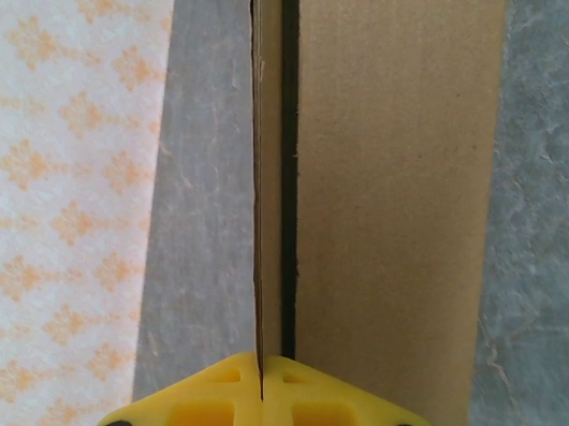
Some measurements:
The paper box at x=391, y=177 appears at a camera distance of 10.8 centimeters.
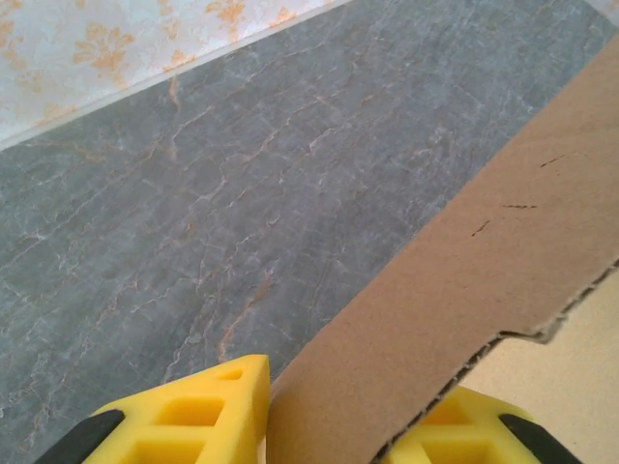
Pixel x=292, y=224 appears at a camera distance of 35.5 centimeters.
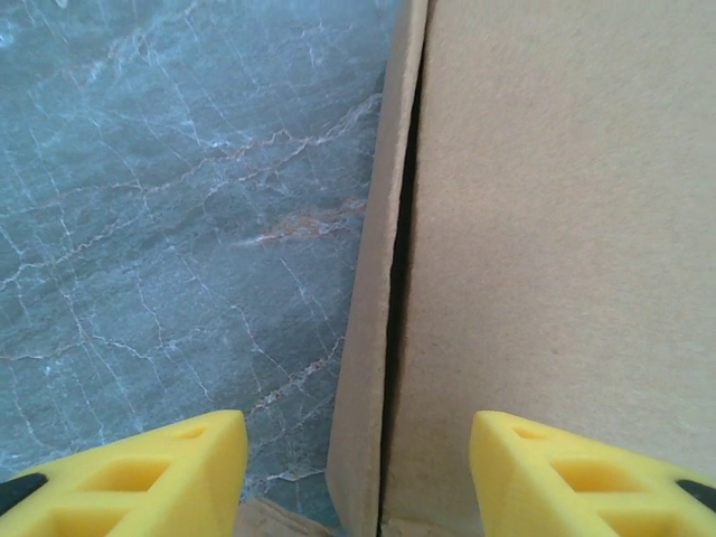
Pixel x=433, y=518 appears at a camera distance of 10.9 centimeters.
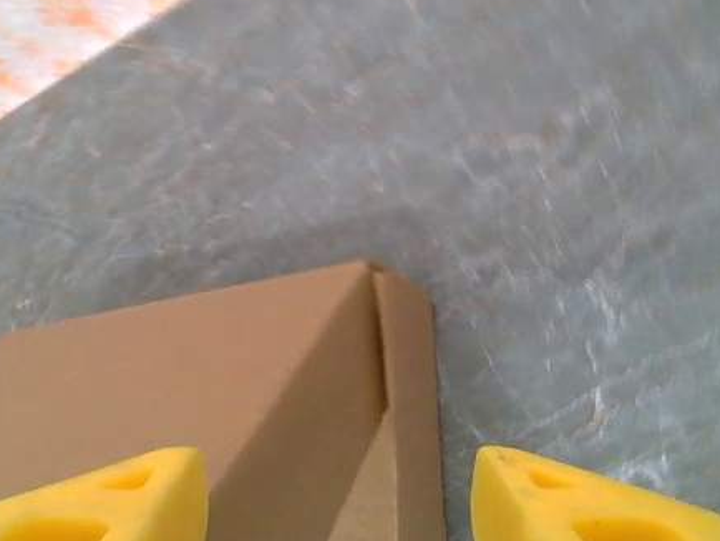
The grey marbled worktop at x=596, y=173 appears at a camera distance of 28.4 centimeters.
